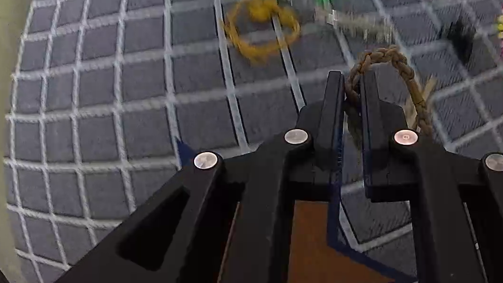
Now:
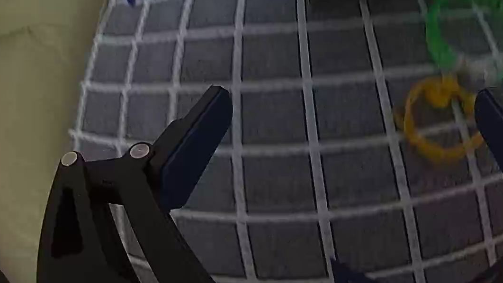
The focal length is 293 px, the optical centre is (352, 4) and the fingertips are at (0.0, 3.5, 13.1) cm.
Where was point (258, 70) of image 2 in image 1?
[136, 3]
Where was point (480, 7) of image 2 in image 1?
out of view
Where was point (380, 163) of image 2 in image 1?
[212, 61]
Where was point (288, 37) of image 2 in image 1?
out of view
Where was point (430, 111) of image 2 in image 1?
[252, 23]
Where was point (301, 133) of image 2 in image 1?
[159, 43]
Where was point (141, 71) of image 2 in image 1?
[62, 18]
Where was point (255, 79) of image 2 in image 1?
[134, 9]
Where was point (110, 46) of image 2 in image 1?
[42, 7]
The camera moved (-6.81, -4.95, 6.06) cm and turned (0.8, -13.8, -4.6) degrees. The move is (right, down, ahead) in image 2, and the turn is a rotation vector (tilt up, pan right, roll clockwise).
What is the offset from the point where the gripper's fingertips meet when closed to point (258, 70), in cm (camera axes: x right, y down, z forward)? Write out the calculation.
In image 1: (136, 3)
Lens distortion: too large to triangulate
Depth ≈ 16.8 cm
Right of the camera ≈ -5.7 cm
Down from the camera ≈ 4.0 cm
Offset = (right, down, depth) - fingertips = (-5.7, 4.0, 16.8) - (0.0, 3.5, 13.1) = (-5.7, 0.5, 3.7) cm
Is that point where the fingertips would close? no
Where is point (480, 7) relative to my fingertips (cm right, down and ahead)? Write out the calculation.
In image 1: out of view, so can't triangulate
Depth ≈ 20.8 cm
Right of the camera ≈ 9.8 cm
Down from the camera ≈ 0.2 cm
Offset = (right, down, depth) - fingertips = (9.8, 0.2, 20.8) - (0.0, 3.5, 13.1) = (9.8, -3.3, 7.7) cm
Is that point where the fingertips would close? no
